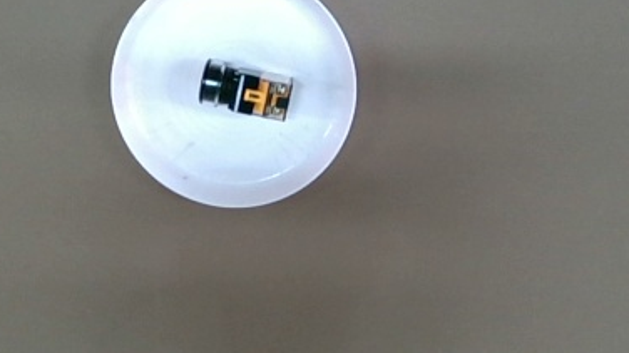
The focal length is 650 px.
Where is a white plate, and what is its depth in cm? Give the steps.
Location: (241, 15)
Edge pixels: (111, 86), (355, 86)
Span in pixels = 355 − 111 = 244 px
True span ≈ 18.5 cm
Distance from the camera = focal length × true span ÷ span in pixels = 650 × 18.5 ÷ 244 = 49.3 cm
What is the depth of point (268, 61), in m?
0.496
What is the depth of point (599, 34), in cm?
49.3
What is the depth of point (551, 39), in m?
0.495
